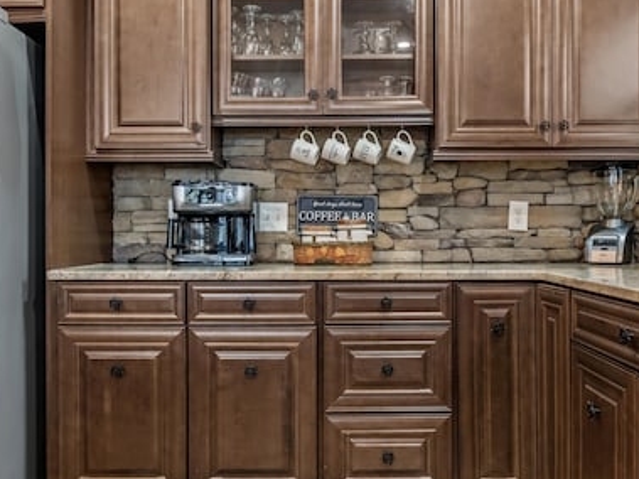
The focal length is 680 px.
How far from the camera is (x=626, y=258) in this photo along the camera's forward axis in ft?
9.08

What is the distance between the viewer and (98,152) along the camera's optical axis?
276cm

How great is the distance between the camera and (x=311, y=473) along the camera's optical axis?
244 cm

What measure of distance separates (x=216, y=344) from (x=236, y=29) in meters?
1.30

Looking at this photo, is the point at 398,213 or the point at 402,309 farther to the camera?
the point at 398,213

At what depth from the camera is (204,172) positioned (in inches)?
121

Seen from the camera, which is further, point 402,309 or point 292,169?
point 292,169

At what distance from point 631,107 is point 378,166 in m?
1.07

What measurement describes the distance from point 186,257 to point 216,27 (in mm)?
942

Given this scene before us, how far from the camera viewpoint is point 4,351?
7.59 feet

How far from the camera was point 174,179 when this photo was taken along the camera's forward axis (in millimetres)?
3082

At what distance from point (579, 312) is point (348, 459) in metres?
0.97

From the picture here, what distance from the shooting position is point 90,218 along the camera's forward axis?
2830 millimetres

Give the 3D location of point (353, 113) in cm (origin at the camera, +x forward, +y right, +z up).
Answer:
(276, 14, 51)

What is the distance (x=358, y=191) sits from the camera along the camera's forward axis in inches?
121

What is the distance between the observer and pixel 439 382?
2440mm

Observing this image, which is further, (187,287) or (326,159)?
(326,159)

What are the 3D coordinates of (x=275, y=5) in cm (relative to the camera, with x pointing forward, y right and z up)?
(281, -18, 97)

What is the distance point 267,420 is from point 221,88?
4.33 ft

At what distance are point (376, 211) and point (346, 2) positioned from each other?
0.91m

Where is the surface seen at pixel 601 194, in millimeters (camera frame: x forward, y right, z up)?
(2959, 1245, 198)
